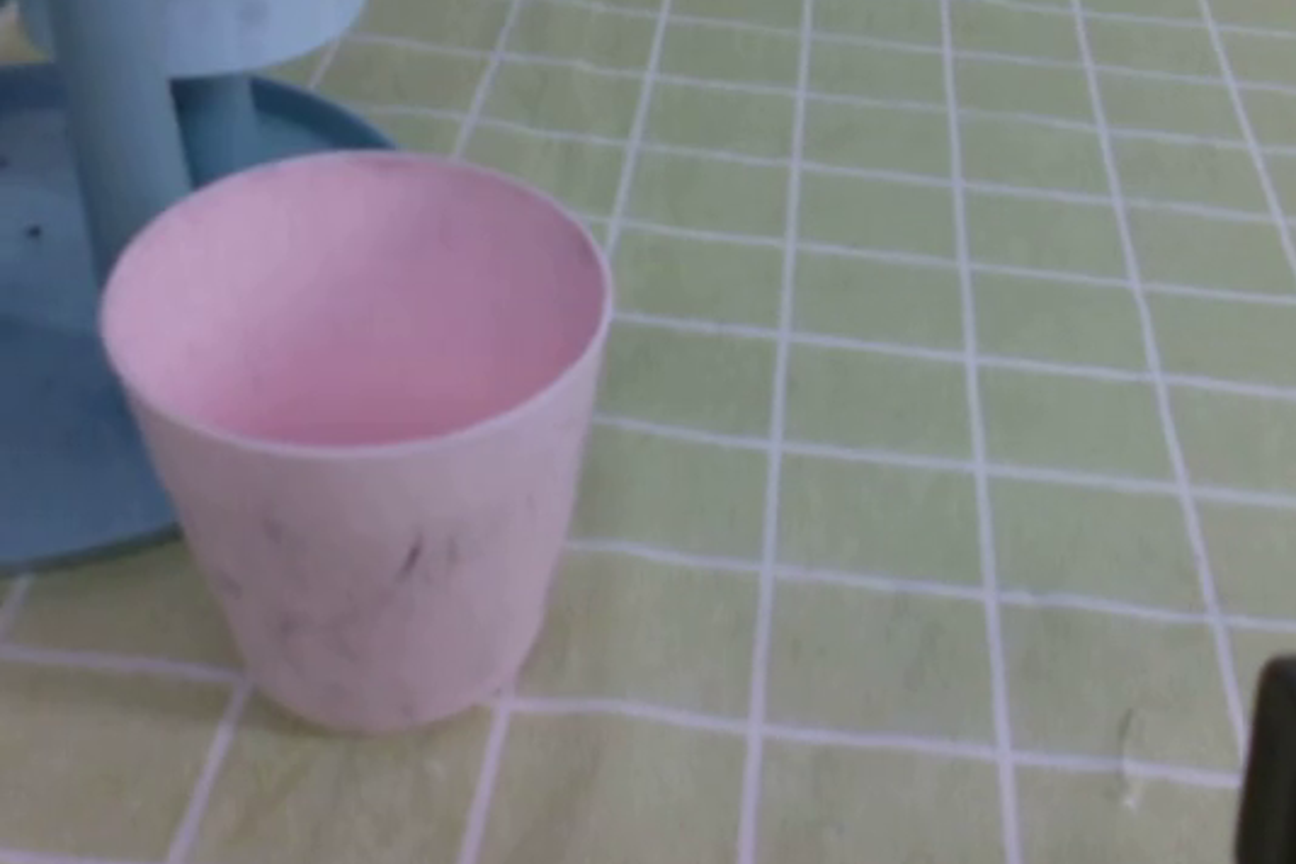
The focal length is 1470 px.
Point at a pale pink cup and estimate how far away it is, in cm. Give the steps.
Pixel: (353, 338)
Endpoints: (294, 160), (513, 674)
Size in the image = √((513 − 294)² + (674 − 160)²) = 559 px
Real size ≈ 10.2 cm
Depth = focal length × real size ÷ size in the image = 1470 × 10.2 ÷ 559 = 26.8 cm
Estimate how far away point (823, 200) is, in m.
0.423
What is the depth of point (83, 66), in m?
0.271
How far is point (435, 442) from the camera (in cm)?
21.2
